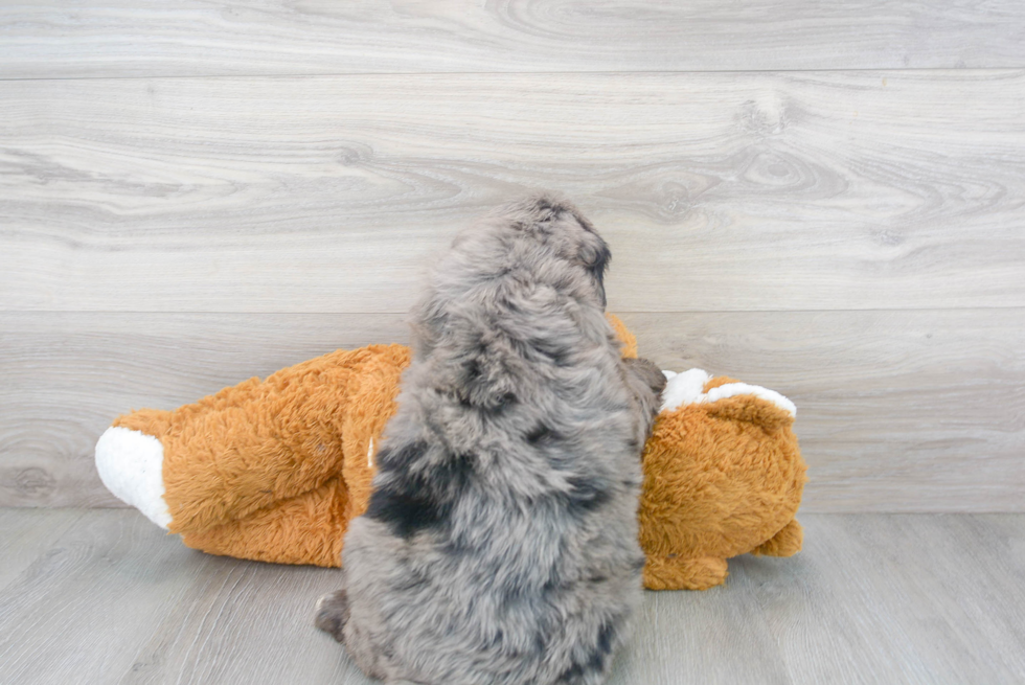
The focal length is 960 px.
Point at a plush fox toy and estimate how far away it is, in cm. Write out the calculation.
Position in the image: (337, 427)
Opposite edges: (96, 458), (802, 479)
Size in the image = √((802 − 96)² + (479 − 458)²) = 706 px
Real size ≈ 55.0 cm
Distance = focal length × real size ÷ size in the image = 960 × 55.0 ÷ 706 = 74.8 cm
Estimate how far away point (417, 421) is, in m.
0.621
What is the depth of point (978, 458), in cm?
83.9
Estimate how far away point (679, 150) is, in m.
0.789
